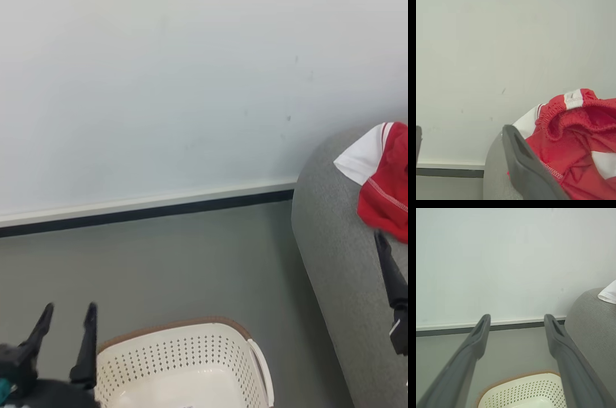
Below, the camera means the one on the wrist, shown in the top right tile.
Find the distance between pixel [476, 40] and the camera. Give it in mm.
around 538mm
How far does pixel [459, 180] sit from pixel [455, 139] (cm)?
around 17cm
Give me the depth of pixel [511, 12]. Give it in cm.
around 53cm
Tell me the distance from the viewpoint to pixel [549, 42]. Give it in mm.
around 566mm
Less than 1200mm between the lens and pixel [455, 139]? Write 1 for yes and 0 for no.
1
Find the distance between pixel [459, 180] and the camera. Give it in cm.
around 69cm
